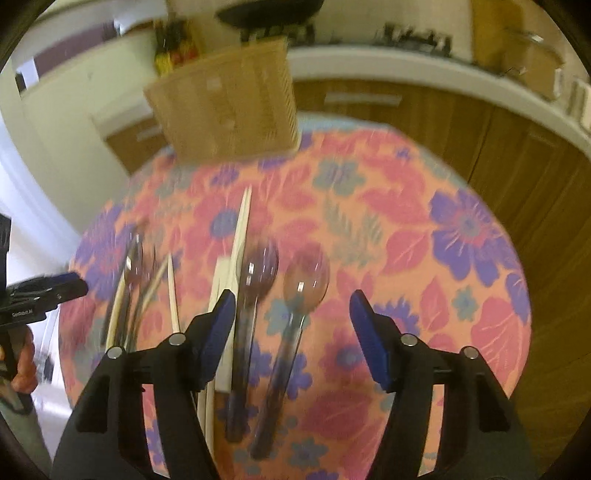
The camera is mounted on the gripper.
### Is the white counter located at (406, 66) or the floral tablecloth located at (461, 236) the nearer one?
the floral tablecloth

### For pixel (325, 211) and pixel (409, 294), which is farther from the camera?
pixel (325, 211)

### How far is pixel (148, 175) from me, looking through this camera? Answer in centimeters.
~31.9 cm

### Tell me: pixel (325, 232) or pixel (197, 362), which is nearer the camera?
pixel (197, 362)

### Find the distance between pixel (456, 216) and the camera. Answer in centimeters.
~19.0 cm

### Is pixel (416, 201) more distant from the camera than 30 cm?
no

### distance pixel (148, 175) and the floral tablecloth located at (461, 236)
Answer in centimeters.
~44.9 cm

